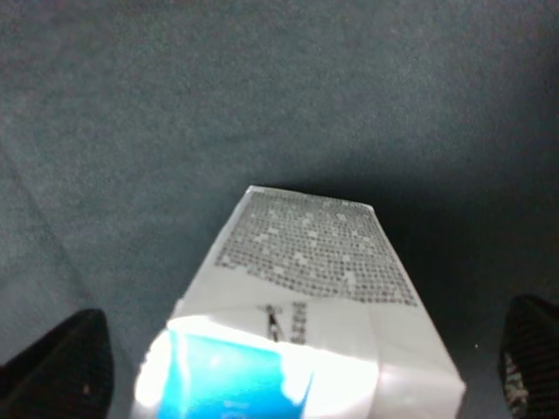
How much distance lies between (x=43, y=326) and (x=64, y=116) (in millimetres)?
74

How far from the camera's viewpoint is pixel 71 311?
0.187m

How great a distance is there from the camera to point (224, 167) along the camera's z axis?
0.175 m

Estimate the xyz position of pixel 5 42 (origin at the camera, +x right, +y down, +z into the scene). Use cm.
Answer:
(-8.7, -5.3, 16.7)

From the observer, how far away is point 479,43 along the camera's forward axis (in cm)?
16.6

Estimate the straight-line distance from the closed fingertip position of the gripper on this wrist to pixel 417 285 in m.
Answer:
0.074

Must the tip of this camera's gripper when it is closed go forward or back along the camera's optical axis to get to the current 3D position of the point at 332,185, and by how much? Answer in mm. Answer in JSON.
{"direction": "forward", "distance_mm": 52}

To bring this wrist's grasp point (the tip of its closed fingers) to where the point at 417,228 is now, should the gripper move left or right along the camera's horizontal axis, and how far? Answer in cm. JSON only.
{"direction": "right", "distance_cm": 4.2}

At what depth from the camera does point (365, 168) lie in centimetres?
17.5

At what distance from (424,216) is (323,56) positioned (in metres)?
0.062

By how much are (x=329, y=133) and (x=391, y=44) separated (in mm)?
33

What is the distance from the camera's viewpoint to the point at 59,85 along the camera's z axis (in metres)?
0.170

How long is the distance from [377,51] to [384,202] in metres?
0.049

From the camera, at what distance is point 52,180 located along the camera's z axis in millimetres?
176

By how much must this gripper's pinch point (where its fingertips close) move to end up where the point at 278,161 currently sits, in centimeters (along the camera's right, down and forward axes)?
(-0.5, -4.7, 5.1)

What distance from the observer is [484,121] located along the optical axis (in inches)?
6.77

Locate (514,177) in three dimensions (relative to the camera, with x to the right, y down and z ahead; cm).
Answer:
(7.5, -1.2, 17.5)

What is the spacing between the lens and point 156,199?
0.178 metres

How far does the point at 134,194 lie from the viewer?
0.582 feet

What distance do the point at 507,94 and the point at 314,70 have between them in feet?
0.203

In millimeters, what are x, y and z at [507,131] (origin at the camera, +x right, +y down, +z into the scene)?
(72, -26, 172)

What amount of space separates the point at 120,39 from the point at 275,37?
4.8cm
